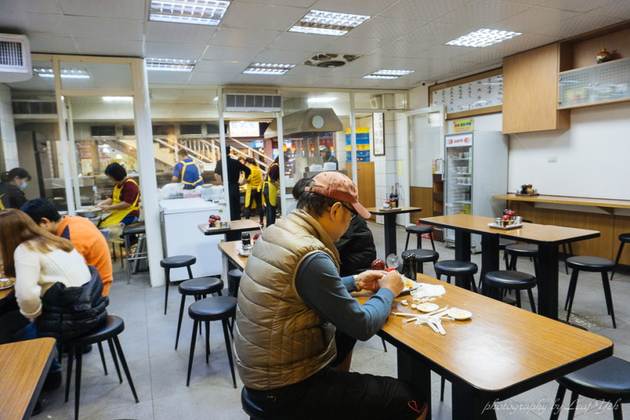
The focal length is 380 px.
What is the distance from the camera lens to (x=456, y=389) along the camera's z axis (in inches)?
55.4

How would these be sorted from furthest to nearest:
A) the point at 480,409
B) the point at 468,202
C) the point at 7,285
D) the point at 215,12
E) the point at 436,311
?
the point at 468,202 → the point at 215,12 → the point at 7,285 → the point at 436,311 → the point at 480,409

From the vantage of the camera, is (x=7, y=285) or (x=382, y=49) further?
(x=382, y=49)

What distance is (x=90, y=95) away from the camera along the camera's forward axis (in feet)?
15.3

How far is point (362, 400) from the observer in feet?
4.69

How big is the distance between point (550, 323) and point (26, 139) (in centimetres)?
670

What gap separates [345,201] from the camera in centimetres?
156

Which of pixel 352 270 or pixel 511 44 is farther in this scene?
pixel 511 44

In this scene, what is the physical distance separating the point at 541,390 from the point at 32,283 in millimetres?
3156

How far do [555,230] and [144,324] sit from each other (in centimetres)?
396

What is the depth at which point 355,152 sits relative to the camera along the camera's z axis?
779 cm

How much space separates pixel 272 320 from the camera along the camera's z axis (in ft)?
4.45

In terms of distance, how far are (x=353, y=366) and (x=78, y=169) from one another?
600 cm

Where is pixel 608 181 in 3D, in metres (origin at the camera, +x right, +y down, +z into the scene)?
(3.84, -0.38, 4.98)

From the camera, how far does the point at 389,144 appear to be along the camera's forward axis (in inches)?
336

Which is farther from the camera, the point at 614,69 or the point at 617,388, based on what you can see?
the point at 614,69

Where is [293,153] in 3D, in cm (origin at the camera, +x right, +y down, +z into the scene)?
(-44, -113, 761)

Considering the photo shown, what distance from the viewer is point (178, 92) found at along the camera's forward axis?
23.1ft

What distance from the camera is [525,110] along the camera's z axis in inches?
221

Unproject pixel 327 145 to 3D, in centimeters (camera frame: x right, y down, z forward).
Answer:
(25, -132, 777)

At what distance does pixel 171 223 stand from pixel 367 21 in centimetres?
333

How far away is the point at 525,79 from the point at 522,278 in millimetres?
3881

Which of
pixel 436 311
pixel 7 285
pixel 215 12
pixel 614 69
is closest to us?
pixel 436 311
